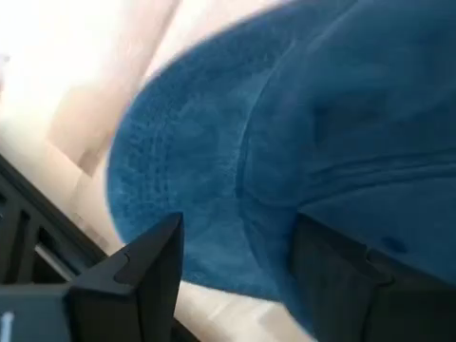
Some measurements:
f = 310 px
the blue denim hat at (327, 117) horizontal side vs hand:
right
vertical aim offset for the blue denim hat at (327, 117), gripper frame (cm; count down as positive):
-4
